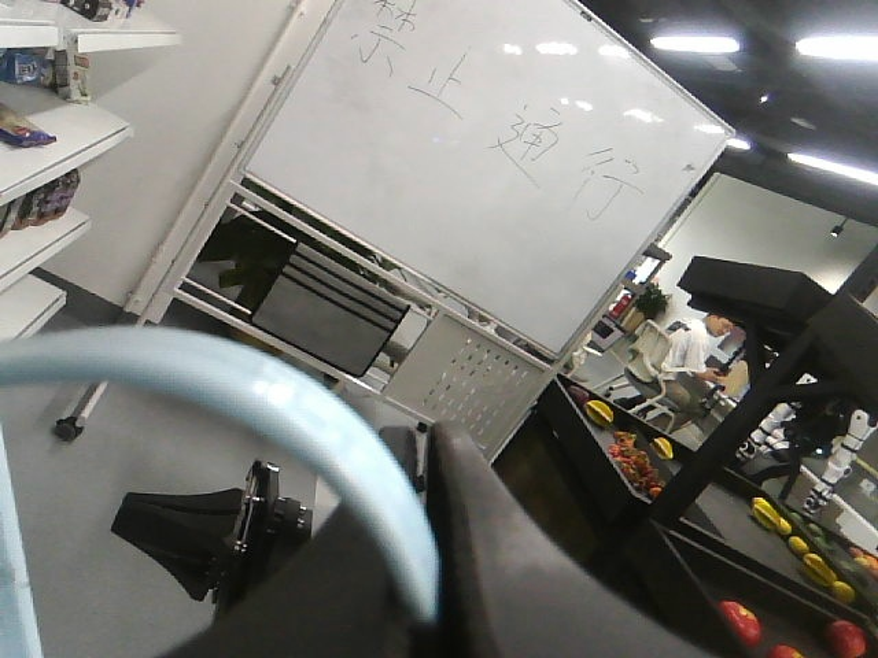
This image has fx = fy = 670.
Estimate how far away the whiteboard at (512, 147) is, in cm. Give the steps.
Real span ≈ 115.2 cm
Endpoints: (322, 37), (655, 231)
Apparent span = √((655 − 322)² + (231 − 37)²) = 385 px
Distance = focal length × real span ÷ apparent span = 670 × 115.2 ÷ 385 = 200.5 cm
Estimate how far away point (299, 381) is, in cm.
8.0
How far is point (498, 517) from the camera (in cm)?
8.5
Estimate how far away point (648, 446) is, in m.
2.48
